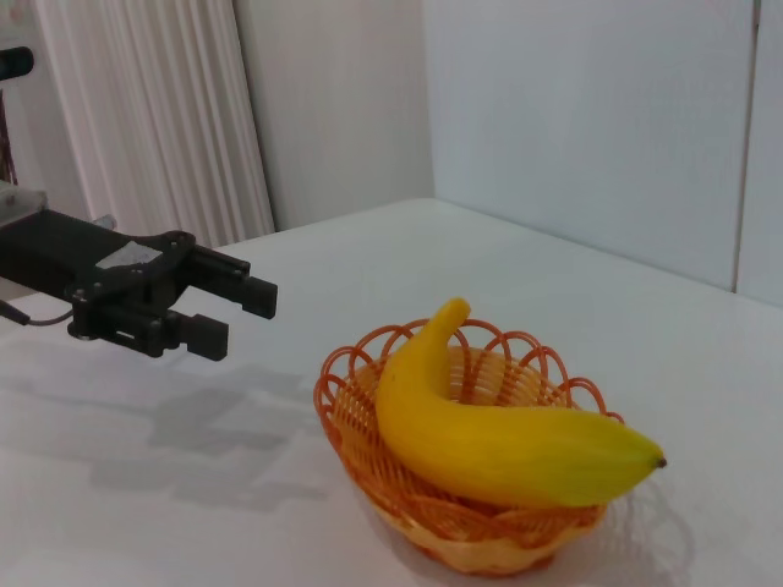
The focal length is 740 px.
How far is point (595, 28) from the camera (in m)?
0.567
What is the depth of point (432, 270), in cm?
62.3
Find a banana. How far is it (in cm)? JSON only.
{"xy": [491, 442], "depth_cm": 27.6}
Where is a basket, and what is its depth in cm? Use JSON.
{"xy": [367, 379], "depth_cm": 39.4}
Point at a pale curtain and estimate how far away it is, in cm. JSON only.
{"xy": [148, 109], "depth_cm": 154.7}
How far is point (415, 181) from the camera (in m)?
1.029
